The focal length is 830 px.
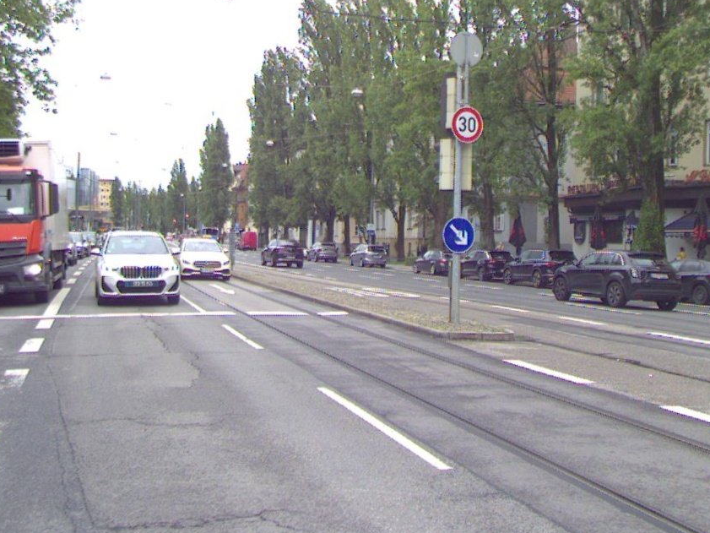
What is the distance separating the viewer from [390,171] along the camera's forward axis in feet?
207

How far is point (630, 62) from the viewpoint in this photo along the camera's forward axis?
118 ft

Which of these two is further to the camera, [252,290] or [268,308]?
[252,290]

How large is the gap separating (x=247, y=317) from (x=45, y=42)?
24916 mm

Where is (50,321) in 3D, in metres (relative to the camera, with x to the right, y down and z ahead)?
(-4.99, 0.87, 13.29)

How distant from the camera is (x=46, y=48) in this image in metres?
34.7

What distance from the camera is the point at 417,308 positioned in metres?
15.9

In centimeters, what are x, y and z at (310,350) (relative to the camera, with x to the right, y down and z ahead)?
(-58, 102, 1049)

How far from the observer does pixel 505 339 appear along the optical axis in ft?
41.3

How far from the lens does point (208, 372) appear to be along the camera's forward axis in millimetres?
8920

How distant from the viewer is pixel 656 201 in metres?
37.3

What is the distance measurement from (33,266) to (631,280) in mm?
14666

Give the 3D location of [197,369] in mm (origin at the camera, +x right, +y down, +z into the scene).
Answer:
(-1717, 1063, 8917)

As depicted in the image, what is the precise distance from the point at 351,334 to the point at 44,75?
30.1 metres

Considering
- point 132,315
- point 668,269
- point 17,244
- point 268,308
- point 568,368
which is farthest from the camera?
point 668,269

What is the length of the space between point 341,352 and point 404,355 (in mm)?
795

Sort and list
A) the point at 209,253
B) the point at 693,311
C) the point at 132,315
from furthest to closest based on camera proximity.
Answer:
the point at 209,253 → the point at 693,311 → the point at 132,315

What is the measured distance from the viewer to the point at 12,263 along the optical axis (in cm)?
1756

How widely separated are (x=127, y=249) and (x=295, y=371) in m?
10.2

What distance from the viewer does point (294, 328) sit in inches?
521

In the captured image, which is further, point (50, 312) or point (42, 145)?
point (42, 145)

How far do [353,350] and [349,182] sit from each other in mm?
58794

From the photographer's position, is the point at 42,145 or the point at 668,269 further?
the point at 668,269
